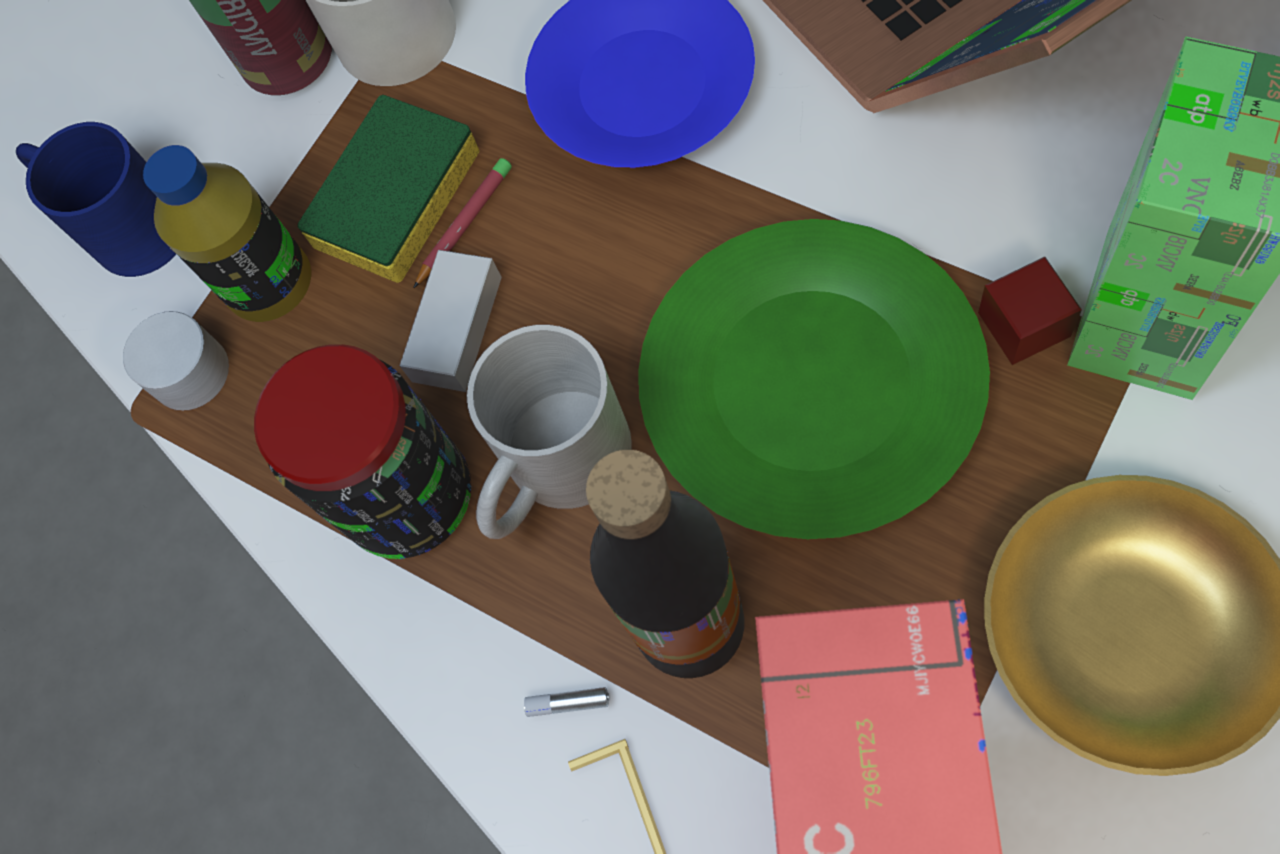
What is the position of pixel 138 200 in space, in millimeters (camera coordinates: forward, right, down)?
(773, -303, -137)

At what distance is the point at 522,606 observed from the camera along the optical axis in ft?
2.320

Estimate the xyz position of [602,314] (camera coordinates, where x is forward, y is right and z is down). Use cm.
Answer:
(76.5, -2.2, -6.7)

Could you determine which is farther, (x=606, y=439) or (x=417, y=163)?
(x=417, y=163)

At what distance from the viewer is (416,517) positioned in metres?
0.676

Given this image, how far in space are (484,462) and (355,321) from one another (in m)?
0.129

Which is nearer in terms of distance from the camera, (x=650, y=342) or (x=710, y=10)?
(x=650, y=342)

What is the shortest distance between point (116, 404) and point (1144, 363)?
1.526 m

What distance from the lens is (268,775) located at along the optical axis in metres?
1.598

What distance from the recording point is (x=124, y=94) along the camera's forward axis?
2.879ft

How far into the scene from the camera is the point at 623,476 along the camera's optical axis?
0.479 metres

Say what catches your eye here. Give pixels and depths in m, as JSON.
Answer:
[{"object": "box", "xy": [1190, 226], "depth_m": 0.554}, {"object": "jar", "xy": [362, 451], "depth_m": 0.609}]

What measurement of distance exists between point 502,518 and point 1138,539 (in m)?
0.335

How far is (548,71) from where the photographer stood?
817 mm

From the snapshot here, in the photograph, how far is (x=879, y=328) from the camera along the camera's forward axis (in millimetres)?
733

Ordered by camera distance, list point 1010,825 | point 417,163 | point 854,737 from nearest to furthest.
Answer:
point 854,737, point 1010,825, point 417,163

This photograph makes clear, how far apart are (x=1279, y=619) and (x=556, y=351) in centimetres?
38.8

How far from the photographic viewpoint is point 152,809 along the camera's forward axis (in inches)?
63.09
